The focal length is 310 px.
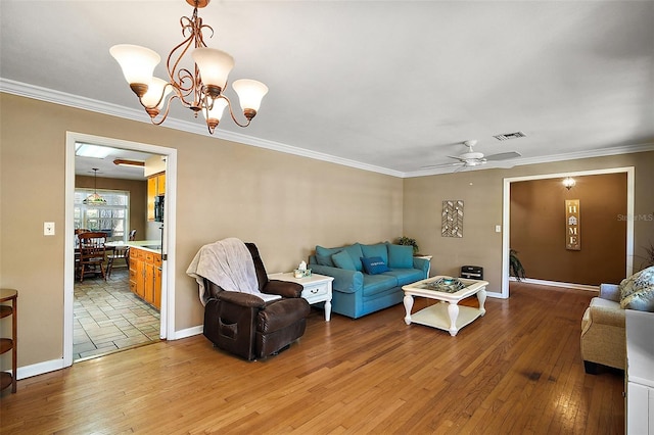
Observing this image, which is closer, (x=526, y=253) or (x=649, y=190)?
(x=649, y=190)

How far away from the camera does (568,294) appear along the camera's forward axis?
19.3ft

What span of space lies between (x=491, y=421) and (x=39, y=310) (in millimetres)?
3776

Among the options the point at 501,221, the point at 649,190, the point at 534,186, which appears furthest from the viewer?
the point at 534,186

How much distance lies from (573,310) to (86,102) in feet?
22.6

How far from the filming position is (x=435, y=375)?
2766 millimetres

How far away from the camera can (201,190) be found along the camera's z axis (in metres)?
3.70

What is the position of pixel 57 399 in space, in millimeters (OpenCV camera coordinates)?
(-2036, 1379, 2328)

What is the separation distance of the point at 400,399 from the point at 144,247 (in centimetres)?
452

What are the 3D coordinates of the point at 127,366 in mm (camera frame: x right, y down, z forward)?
(-1862, 1386, 2869)

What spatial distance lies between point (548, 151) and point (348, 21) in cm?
458

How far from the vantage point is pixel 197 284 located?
3.66 m

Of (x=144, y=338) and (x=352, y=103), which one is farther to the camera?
(x=144, y=338)

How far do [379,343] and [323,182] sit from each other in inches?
110

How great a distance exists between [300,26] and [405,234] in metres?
5.89

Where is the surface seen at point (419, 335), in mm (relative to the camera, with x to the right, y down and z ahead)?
(1120, 1429, 3729)

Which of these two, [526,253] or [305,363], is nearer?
[305,363]

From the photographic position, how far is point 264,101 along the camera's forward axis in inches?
115

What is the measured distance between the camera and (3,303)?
259 cm

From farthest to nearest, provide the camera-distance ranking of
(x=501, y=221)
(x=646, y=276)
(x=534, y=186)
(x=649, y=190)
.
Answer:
1. (x=534, y=186)
2. (x=501, y=221)
3. (x=649, y=190)
4. (x=646, y=276)

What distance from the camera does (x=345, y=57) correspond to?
2.13m

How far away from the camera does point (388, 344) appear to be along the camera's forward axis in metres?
3.45

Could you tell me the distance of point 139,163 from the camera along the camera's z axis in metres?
6.33
